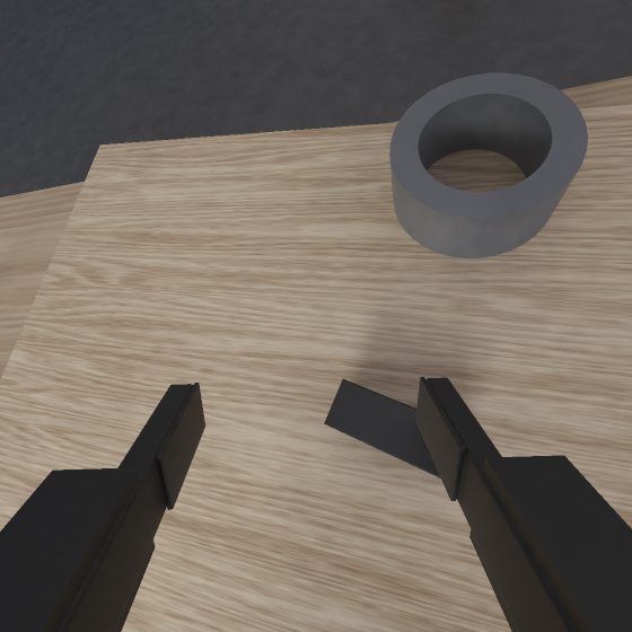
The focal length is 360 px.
which way to nudge the arm for the block at column 380, row 424, left or right
The block at column 380, row 424 lies to the gripper's right.
How far to the left or right of where the gripper is pointing is the roll of tape at column 497, row 126?
The lateral offset of the roll of tape at column 497, row 126 from the gripper fingertips is 133 mm to the right.
In the photo, does the surface at column 97, row 414 appear to the left of the hand? True or false?
true
